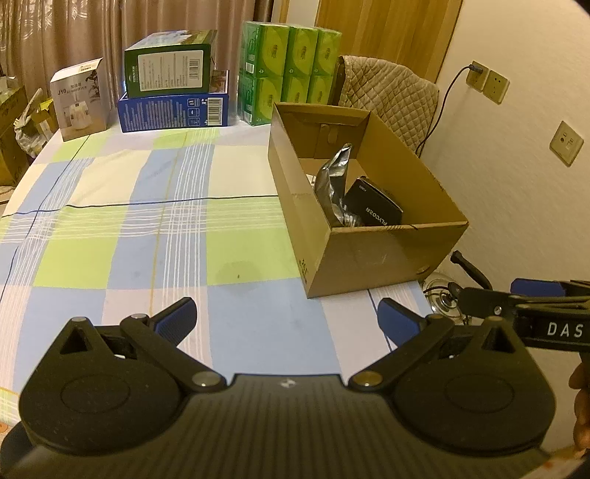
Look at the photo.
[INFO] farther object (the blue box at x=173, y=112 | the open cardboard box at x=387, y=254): the blue box
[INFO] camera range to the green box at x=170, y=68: 491 mm
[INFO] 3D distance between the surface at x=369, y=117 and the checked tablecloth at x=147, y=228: 480 mm
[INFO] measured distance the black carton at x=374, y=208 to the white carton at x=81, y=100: 702 mm
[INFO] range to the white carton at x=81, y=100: 474 mm
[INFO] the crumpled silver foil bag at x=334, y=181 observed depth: 382 mm
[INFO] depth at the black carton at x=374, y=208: 365 mm
